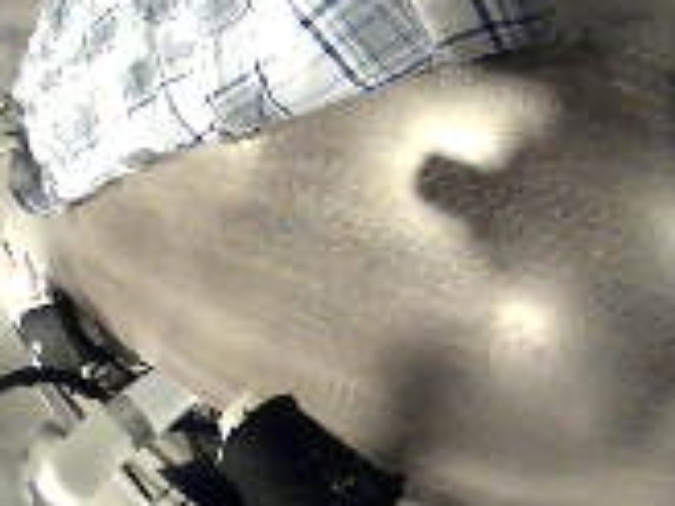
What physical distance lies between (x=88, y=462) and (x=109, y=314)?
22.3 centimetres

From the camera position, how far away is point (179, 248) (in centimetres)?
24.0

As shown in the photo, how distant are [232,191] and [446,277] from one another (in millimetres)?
138

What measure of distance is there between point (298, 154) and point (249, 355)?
0.179 meters

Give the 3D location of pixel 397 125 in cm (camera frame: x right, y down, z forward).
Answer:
(2.9, -5.8, 13.7)

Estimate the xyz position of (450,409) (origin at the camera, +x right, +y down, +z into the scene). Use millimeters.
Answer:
(76, 100, 187)

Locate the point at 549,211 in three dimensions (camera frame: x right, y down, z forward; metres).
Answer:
(0.094, -0.017, 0.125)

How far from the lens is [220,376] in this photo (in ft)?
0.960

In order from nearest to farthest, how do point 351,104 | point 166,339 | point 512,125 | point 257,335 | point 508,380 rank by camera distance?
point 512,125 < point 351,104 < point 508,380 < point 257,335 < point 166,339

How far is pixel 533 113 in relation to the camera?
0.112m

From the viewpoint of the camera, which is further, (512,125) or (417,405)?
(417,405)

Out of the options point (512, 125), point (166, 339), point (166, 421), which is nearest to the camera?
point (512, 125)

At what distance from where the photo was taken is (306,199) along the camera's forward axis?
17.1 cm

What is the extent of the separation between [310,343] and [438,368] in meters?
0.087

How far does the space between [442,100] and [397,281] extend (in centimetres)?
9.3

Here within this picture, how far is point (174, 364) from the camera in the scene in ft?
1.089

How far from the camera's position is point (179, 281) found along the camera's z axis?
259 millimetres

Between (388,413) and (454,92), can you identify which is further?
(388,413)

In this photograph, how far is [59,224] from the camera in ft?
1.160

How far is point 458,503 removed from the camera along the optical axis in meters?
0.222

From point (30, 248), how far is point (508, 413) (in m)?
0.892

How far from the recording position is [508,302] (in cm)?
14.8

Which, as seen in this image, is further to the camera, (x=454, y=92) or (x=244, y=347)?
(x=244, y=347)
